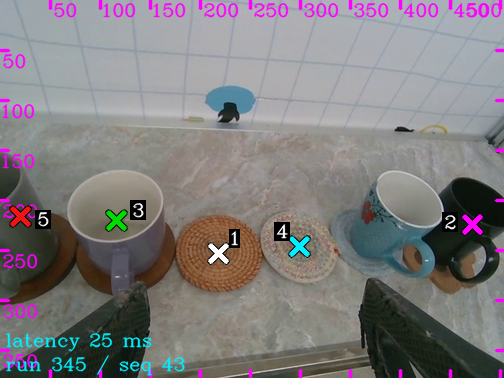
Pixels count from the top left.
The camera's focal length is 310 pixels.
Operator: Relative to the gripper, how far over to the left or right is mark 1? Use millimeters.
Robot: Left: 43 millimetres
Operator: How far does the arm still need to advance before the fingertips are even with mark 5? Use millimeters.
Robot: 154 millimetres
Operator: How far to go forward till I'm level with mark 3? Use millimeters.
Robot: 234 millimetres
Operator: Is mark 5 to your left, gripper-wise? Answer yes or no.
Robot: Yes
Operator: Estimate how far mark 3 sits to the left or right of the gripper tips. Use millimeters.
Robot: Left: 160 millimetres
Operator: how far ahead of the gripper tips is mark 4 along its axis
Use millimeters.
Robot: 259 millimetres
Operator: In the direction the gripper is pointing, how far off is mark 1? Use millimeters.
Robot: 234 millimetres
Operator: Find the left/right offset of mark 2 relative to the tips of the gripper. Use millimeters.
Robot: Right: 260 millimetres
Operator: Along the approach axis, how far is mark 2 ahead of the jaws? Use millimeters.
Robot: 233 millimetres
